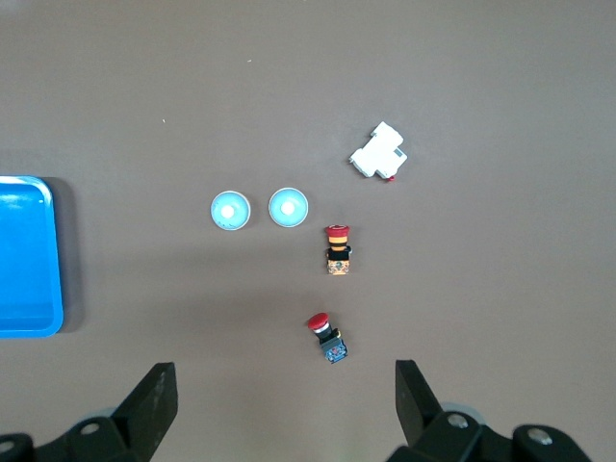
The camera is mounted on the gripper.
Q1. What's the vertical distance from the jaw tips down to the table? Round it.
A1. approximately 46 centimetres

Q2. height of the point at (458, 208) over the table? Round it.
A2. approximately 0 centimetres

